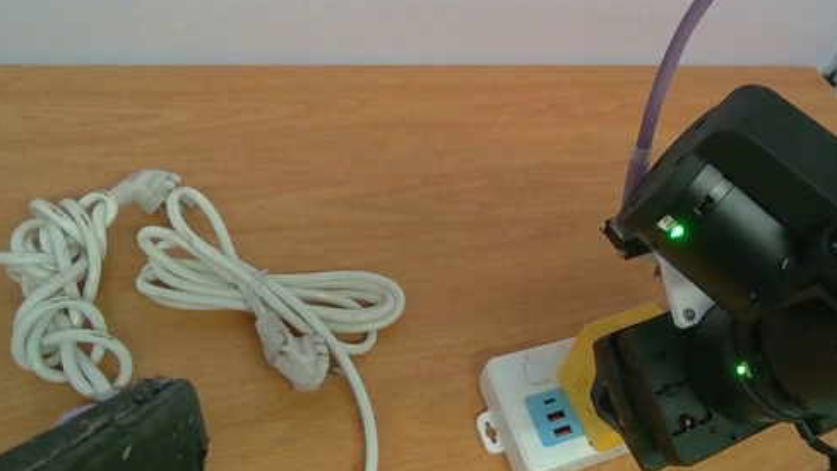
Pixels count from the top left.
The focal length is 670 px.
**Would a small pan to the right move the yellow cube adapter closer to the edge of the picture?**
no

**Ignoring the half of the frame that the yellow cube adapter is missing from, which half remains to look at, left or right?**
right

